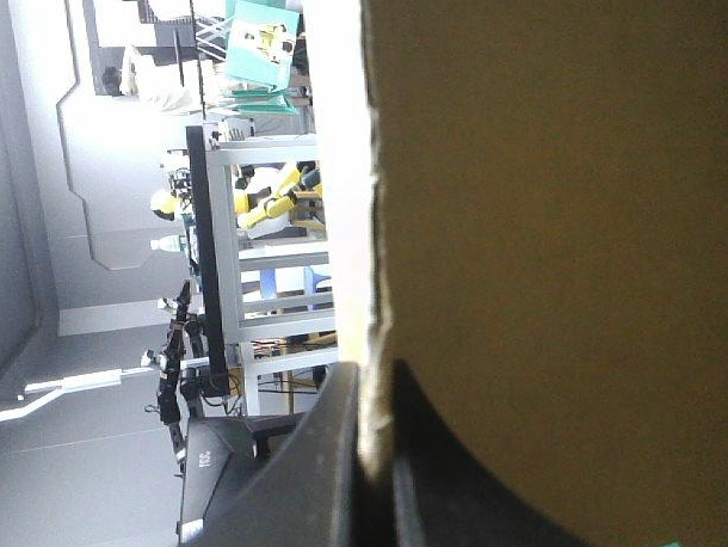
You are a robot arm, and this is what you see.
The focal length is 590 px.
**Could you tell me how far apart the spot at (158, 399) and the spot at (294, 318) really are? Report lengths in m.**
Best guess: 0.503 m.

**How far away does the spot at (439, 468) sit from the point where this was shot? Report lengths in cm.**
It's roughly 7.9 cm from the lens.

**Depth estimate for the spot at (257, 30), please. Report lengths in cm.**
Approximately 310.0 cm.

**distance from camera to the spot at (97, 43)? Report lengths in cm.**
That's 482.5 cm.

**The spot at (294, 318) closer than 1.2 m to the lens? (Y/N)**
N

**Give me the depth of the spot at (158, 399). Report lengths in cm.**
Looks like 194.2 cm.

